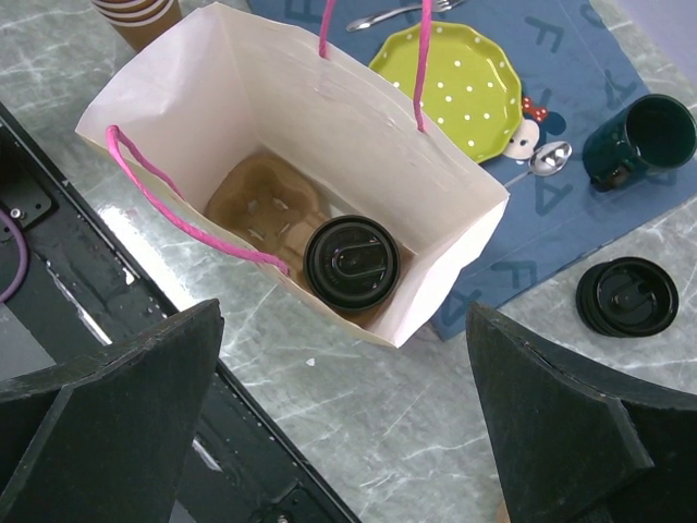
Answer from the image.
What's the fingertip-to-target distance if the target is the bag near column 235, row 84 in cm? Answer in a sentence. The distance from the fingertips to the bag is 24.3 centimetres.
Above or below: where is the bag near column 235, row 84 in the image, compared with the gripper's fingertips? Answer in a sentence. In the image, the bag near column 235, row 84 is above the gripper's fingertips.
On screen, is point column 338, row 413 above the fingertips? No.
